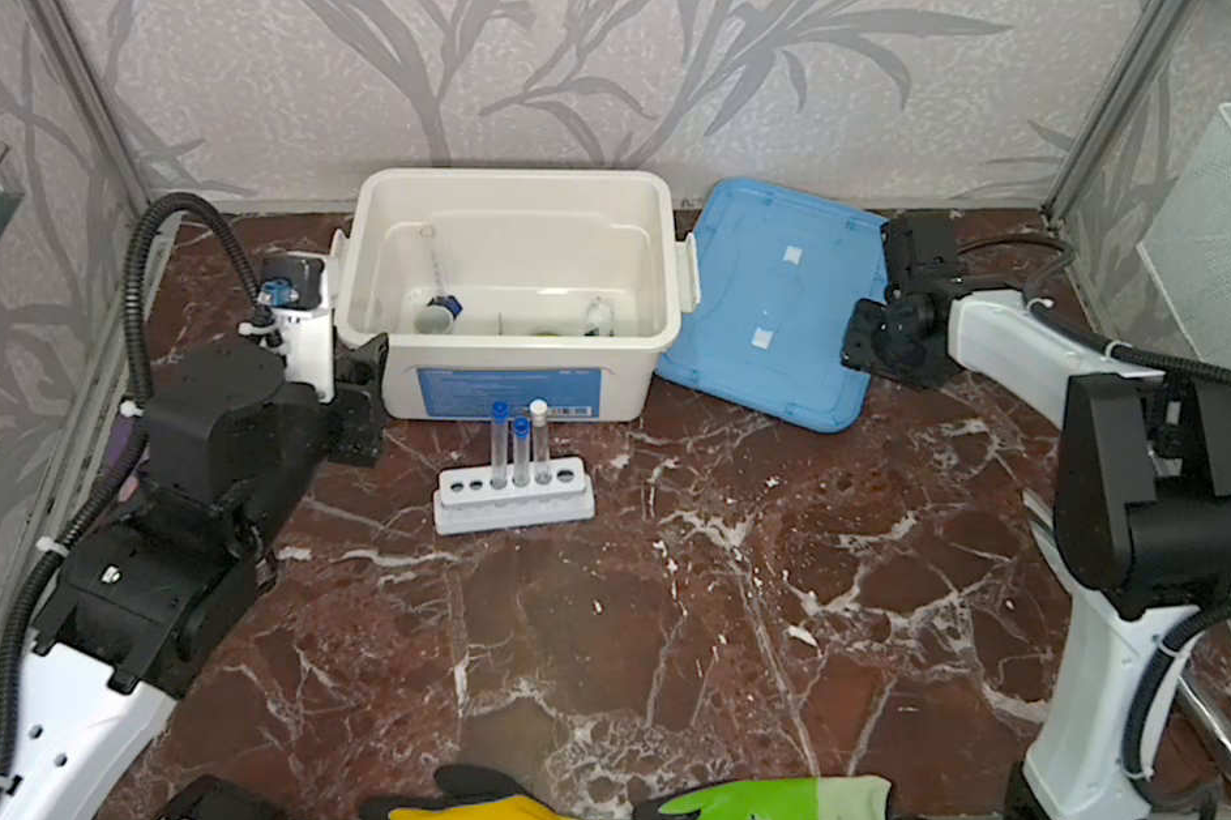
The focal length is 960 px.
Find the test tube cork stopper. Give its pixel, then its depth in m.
(538, 408), 0.862 m
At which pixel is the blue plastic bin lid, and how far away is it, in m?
(782, 274), 1.177 m
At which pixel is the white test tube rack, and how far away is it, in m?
(467, 503), 0.946 m
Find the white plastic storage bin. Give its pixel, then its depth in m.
(473, 294), 1.138 m
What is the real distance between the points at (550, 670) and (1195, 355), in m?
0.642
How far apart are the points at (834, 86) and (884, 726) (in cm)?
70.5
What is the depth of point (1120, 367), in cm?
58.8
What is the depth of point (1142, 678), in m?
0.589
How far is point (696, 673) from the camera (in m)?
0.873
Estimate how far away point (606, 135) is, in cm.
121.1
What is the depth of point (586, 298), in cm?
113.2
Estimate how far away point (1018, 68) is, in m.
1.139
